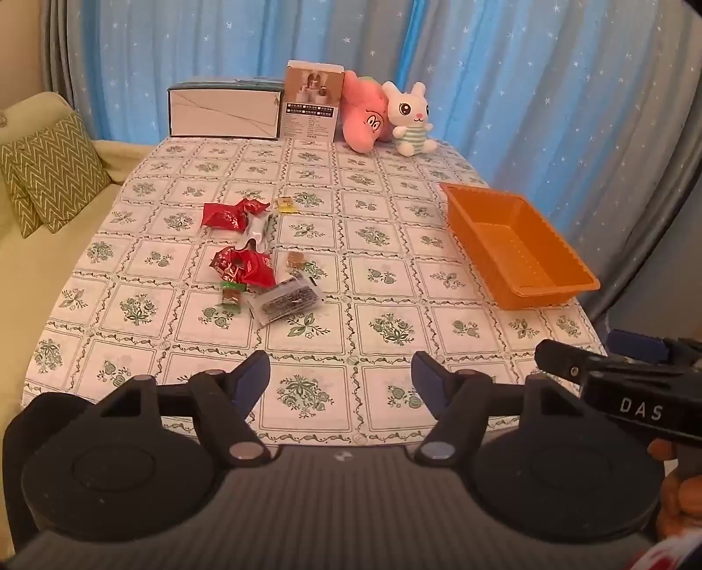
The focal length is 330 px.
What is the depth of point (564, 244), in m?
0.485
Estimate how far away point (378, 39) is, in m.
0.736
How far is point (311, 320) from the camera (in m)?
0.370
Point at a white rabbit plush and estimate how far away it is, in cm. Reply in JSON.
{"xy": [408, 109], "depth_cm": 69.1}
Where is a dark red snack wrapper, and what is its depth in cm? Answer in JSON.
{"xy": [252, 268], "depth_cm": 38.2}
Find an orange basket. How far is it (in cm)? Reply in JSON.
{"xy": [527, 266], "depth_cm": 52.5}
